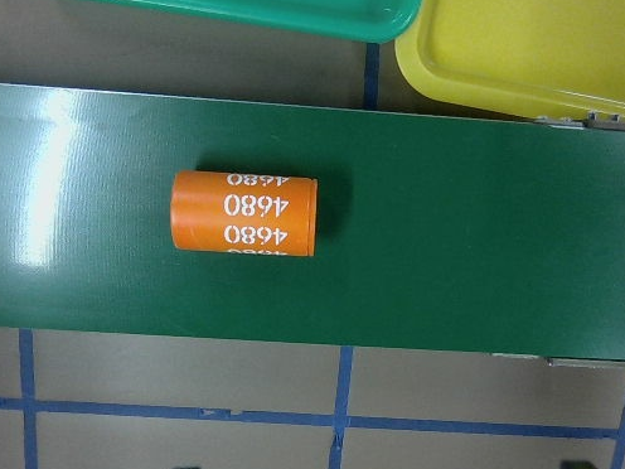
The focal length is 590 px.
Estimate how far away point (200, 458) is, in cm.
47.6
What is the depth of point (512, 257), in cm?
37.4
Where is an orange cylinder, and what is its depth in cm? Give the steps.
Pixel: (223, 212)
Endpoints: (170, 209), (315, 217)
Apparent size = √((315 - 170)² + (217 - 209)²) = 145 px
Physical size ≈ 8.0 cm
Depth = focal length × physical size / apparent size = 590 × 8.0 / 145 = 32.6 cm
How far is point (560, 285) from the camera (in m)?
0.379
